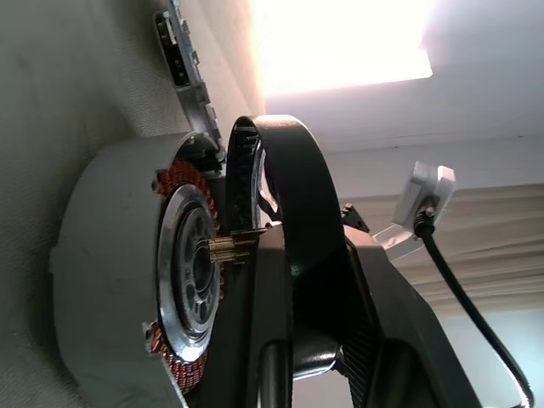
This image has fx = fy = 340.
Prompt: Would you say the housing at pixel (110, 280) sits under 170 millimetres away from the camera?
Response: yes

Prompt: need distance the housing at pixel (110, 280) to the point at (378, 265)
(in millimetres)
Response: roughly 61 millimetres

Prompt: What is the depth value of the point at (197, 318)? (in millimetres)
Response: I'd say 112 millimetres.

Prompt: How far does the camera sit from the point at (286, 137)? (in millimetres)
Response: Depth: 90 millimetres.

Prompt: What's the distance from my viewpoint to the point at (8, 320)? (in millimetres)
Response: The camera is 72 millimetres from the point at (8, 320).

